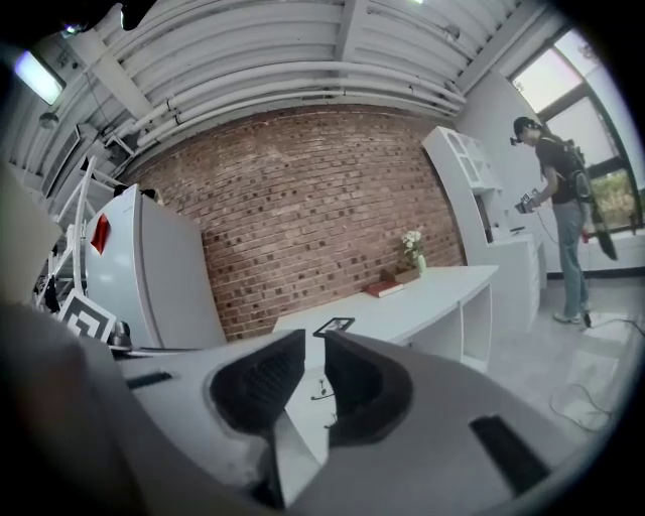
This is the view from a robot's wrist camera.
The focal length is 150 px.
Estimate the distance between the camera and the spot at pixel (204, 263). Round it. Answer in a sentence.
I'd estimate 84 centimeters.

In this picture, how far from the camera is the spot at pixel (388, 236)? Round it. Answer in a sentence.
The camera is 106 centimeters from the spot at pixel (388, 236).

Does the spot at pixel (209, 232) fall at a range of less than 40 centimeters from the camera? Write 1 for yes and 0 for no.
0

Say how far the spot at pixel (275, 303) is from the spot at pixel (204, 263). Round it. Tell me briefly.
Around 53 centimeters.

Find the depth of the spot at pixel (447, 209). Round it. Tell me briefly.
Depth: 116 centimeters.

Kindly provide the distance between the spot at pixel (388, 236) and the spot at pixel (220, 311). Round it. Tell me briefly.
Best guess: 131 centimeters.

